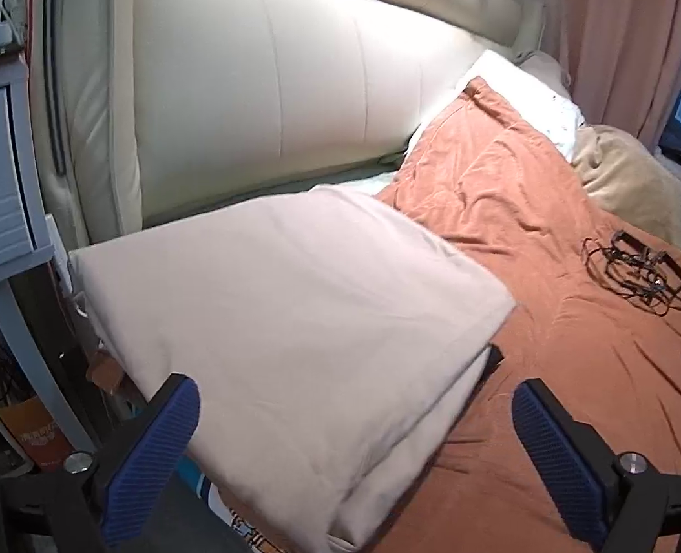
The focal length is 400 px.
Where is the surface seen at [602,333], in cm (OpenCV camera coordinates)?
(43.4, 9.7, 55.2)

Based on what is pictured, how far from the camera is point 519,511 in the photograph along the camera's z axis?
0.288 m

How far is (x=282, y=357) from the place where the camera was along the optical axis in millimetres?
255

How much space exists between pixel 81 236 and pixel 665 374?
0.908 m

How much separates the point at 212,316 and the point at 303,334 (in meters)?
0.066

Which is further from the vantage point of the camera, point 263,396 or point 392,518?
point 392,518

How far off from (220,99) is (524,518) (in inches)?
25.01

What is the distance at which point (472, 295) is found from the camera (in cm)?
35.4

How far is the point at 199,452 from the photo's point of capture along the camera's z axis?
0.196 meters

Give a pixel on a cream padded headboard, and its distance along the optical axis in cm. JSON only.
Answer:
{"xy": [289, 57], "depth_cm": 57.7}

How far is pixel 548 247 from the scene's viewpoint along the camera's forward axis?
715 mm

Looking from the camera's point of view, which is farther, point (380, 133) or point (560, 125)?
point (560, 125)

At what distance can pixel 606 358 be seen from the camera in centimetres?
49.9

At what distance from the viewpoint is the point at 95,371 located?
1.173 feet

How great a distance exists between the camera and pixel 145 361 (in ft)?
0.766

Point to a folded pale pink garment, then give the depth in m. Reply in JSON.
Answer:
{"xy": [303, 321], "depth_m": 0.287}

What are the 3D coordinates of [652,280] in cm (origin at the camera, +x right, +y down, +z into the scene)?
(71.0, 1.3, 70.2)

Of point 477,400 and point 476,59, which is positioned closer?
point 477,400

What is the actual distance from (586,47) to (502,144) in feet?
3.326
